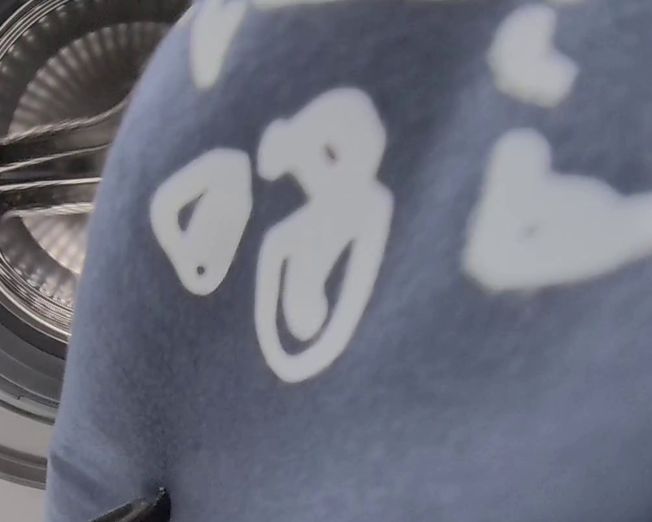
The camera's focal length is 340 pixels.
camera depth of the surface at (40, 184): 35.0 cm.
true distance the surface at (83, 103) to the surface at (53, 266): 21.3 cm.
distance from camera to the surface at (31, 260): 35.8 cm.
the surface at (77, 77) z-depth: 34.1 cm.
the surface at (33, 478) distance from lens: 15.5 cm.
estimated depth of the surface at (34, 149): 33.4 cm.
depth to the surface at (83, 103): 34.9 cm.
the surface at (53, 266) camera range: 37.9 cm.
